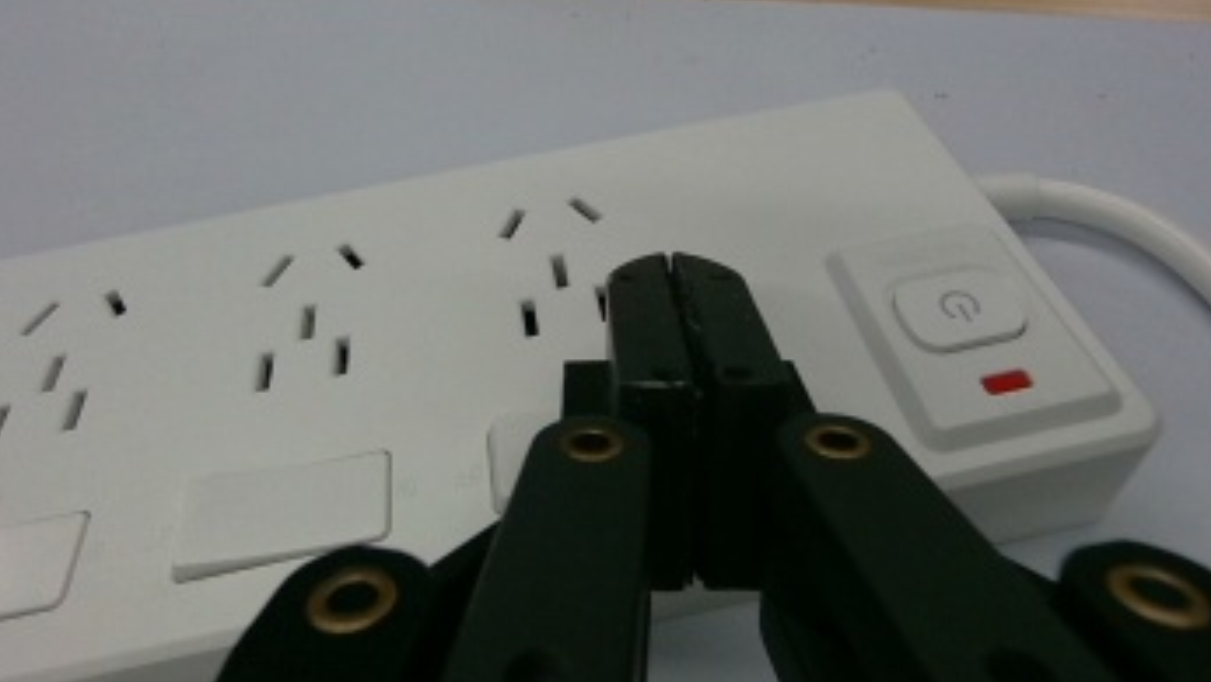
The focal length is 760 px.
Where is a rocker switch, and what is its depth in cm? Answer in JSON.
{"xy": [964, 323], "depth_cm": 11.2}
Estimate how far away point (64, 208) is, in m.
0.20
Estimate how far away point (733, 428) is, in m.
0.07
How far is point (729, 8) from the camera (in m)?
0.23
